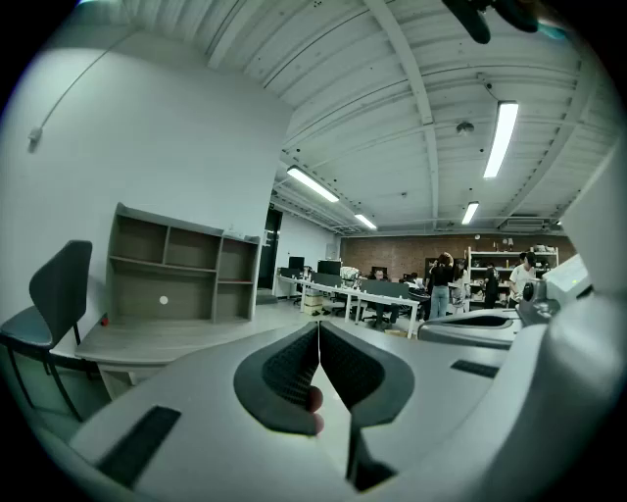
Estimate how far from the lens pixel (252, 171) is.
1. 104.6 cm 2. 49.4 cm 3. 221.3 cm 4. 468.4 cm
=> 1.
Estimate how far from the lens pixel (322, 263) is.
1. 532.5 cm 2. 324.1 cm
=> 2.
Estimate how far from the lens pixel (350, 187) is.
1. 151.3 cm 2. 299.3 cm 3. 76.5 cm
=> 2.
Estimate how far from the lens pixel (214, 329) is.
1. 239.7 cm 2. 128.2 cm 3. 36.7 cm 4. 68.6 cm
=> 4.
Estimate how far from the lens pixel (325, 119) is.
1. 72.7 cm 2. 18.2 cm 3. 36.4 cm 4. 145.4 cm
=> 4.
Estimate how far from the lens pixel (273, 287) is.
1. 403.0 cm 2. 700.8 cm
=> 1.
